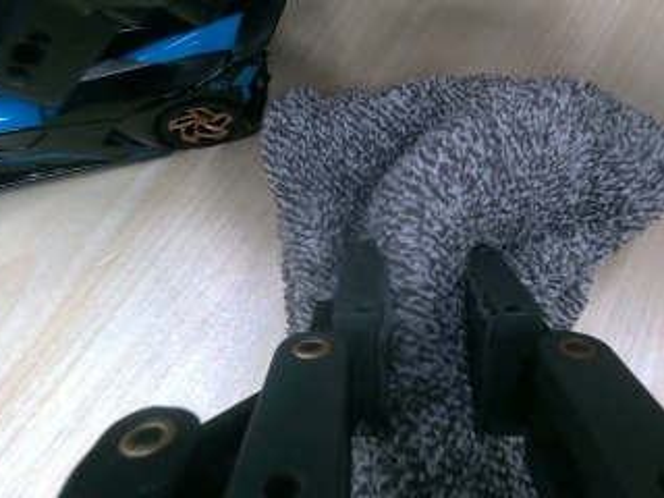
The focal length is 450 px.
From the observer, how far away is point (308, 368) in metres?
0.062

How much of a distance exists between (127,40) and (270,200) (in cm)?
5.2

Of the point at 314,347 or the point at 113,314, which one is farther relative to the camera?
the point at 113,314

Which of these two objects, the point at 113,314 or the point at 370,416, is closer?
the point at 370,416

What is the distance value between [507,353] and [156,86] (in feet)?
0.320

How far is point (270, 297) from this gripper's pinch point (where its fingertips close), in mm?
40

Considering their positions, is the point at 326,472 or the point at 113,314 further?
the point at 113,314

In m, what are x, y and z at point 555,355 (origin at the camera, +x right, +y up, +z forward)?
(0.031, -0.015, 0.059)

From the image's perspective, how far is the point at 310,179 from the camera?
0.304ft

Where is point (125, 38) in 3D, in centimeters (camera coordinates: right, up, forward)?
(-4.9, 5.0, 11.2)

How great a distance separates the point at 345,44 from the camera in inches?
5.87

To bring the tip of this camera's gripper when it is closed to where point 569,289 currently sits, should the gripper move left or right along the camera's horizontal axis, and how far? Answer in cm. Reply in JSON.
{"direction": "right", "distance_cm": 2.8}

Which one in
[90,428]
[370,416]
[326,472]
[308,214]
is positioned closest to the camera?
[326,472]

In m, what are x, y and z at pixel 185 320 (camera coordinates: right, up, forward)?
(-0.038, -0.019, 0.124)

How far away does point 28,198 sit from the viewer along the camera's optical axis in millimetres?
132

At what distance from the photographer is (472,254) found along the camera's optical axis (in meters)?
0.079

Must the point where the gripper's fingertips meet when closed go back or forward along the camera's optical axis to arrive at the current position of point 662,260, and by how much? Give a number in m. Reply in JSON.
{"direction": "forward", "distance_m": 0.020}

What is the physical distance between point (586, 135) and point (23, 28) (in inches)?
4.20

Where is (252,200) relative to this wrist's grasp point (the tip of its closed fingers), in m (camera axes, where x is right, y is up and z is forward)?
(-0.044, 0.022, 0.021)

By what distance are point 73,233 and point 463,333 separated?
0.109 meters

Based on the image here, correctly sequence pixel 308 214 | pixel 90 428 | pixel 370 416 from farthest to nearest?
pixel 90 428 > pixel 308 214 > pixel 370 416

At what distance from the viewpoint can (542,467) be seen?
6.2 centimetres

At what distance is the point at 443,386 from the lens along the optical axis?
7.3 centimetres

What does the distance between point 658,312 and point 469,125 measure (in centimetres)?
9.7

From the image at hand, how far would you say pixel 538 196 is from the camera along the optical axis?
0.276ft

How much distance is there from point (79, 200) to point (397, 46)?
0.355ft

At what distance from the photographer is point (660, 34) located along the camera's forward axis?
6.16 inches
